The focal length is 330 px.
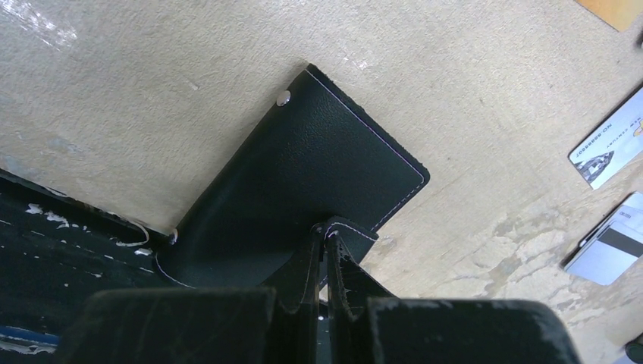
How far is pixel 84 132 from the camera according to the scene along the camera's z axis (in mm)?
111

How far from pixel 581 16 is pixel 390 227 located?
0.440 feet

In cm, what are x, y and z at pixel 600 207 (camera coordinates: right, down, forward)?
(20.4, 1.5, 24.3)

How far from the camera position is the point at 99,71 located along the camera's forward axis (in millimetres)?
103

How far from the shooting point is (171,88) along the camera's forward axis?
0.113 m

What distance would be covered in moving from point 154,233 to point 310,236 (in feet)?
0.218

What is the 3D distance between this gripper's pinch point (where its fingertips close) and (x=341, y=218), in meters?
0.015

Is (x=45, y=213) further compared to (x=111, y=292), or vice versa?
(x=45, y=213)

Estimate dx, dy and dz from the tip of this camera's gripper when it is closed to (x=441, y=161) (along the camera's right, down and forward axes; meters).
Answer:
(0.061, -0.039, 0.022)

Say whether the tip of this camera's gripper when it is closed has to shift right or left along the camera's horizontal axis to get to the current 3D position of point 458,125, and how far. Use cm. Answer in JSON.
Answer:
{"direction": "right", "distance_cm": 6.6}

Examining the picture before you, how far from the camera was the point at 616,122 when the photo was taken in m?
0.197

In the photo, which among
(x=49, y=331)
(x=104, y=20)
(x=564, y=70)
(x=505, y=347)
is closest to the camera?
(x=505, y=347)

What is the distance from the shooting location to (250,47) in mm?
113

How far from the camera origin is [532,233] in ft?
0.765

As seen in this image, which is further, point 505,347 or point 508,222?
point 508,222

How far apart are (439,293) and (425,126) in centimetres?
13.7

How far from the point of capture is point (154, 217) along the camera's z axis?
13.6cm

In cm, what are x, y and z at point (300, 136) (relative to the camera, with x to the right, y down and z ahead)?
(-1.0, -1.9, 12.7)

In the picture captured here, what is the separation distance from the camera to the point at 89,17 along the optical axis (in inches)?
3.77

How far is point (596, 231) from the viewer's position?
0.839 feet

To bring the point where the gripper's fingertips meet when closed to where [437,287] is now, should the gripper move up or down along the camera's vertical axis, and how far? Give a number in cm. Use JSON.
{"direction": "down", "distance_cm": 4.5}

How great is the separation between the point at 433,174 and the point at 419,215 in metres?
0.027

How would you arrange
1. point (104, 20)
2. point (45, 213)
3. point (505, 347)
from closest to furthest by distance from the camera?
1. point (505, 347)
2. point (104, 20)
3. point (45, 213)

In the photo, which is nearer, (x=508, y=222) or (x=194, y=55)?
(x=194, y=55)

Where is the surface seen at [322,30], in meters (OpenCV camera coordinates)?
(-0.002, -0.056, 0.118)

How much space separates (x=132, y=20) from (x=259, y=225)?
8.5cm

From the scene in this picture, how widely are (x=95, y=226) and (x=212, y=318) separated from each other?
0.410 ft
